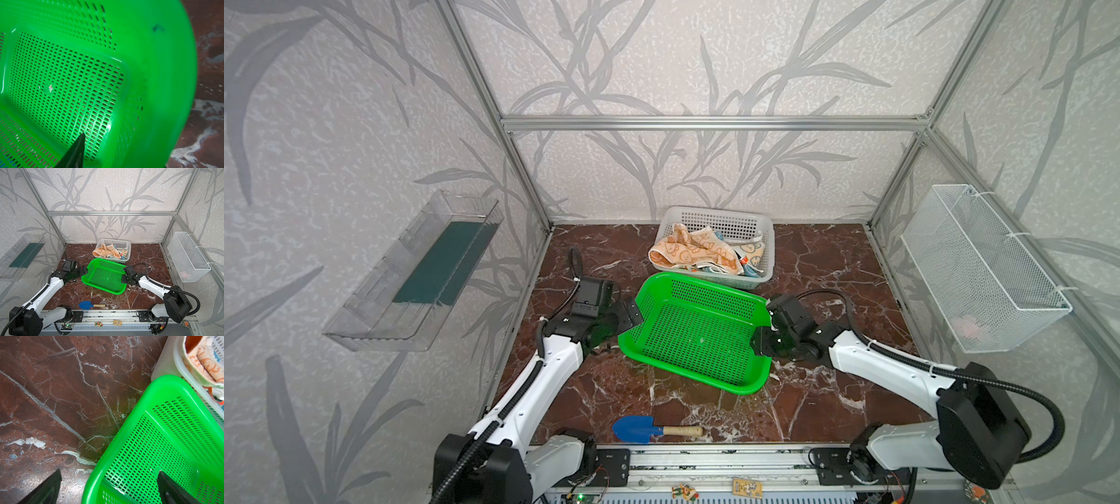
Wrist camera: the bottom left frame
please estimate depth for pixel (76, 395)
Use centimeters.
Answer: 20.3 cm
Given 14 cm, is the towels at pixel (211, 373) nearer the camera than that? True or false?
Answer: false
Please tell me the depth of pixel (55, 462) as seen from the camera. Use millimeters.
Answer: 183 mm
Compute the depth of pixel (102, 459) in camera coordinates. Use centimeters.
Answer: 12.6 cm
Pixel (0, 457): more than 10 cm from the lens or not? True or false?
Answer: true
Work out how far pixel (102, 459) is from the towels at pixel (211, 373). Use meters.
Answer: 0.357 m
